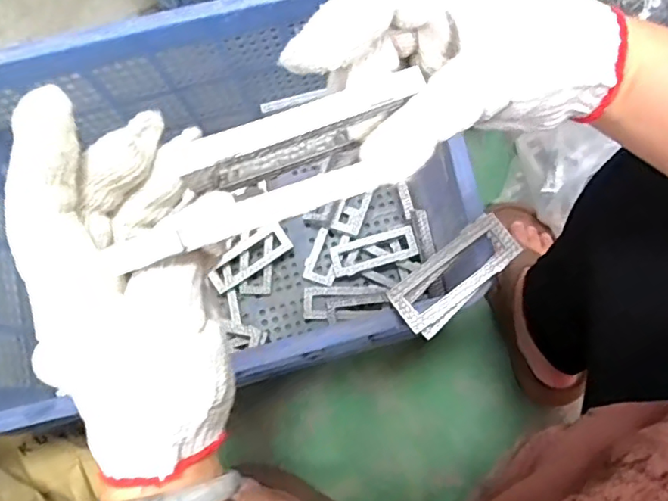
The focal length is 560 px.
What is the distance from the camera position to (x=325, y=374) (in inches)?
29.02

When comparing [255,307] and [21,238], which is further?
[255,307]

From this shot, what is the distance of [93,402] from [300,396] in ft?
1.701

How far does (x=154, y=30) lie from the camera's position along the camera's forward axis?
1.847ft

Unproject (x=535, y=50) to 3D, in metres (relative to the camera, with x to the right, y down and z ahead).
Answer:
(0.093, -0.093, 0.253)

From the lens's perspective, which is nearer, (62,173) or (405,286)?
(62,173)

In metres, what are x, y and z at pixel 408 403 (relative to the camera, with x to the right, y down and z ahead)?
(0.098, 0.197, 0.724)

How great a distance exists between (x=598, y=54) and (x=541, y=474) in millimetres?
228

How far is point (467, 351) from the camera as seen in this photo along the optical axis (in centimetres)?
72.1

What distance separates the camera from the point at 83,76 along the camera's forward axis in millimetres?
612

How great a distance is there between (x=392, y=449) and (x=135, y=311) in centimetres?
55.6

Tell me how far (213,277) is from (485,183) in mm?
393

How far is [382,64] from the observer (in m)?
0.258

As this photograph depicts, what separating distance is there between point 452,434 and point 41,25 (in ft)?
2.788

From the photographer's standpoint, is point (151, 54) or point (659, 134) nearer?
point (659, 134)

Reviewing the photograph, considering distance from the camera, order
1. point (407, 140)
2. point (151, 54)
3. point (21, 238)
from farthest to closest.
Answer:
1. point (151, 54)
2. point (407, 140)
3. point (21, 238)

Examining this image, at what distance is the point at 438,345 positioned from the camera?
28.42 inches

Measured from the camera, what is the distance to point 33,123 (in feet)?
0.765

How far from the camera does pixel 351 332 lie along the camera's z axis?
1.574 feet

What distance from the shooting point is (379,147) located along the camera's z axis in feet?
0.852

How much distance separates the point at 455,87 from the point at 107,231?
168 mm

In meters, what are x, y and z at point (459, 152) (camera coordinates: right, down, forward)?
(0.113, -0.088, 0.498)

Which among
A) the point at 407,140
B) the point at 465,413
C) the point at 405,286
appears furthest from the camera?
the point at 465,413
